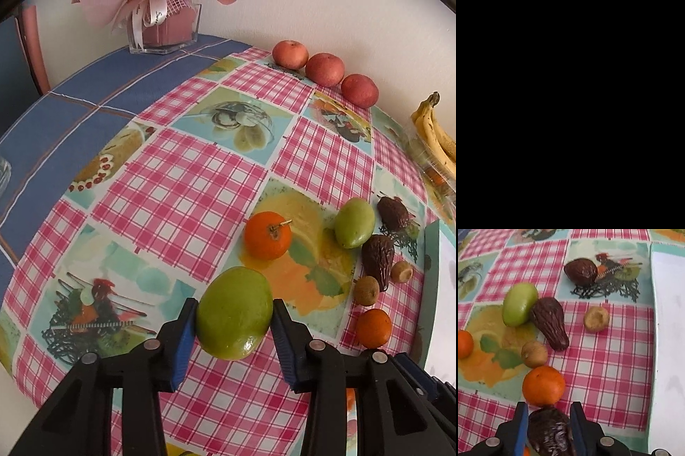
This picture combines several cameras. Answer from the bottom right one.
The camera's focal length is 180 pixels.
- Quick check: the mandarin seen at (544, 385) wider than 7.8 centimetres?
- no
